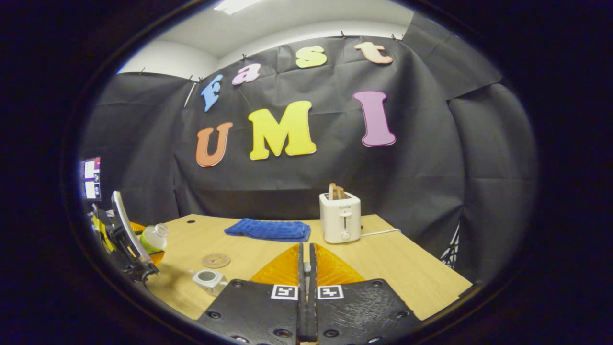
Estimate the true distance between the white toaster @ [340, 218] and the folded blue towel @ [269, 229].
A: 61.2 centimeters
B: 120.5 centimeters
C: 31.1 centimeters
C
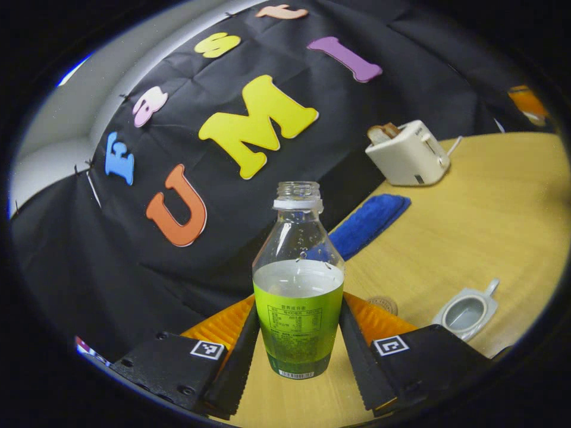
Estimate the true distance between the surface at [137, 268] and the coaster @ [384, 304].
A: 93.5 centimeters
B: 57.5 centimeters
A
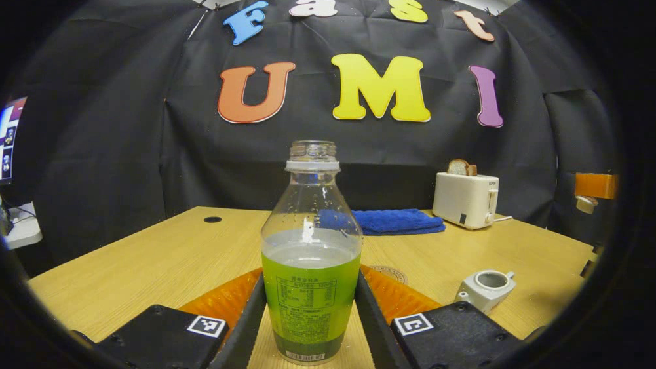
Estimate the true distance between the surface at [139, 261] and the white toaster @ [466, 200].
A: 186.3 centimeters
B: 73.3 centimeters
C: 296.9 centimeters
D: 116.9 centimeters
B
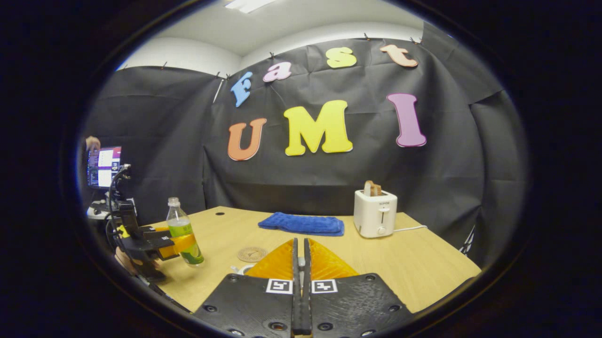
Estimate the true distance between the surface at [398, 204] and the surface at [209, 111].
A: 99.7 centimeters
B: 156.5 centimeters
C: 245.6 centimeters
B
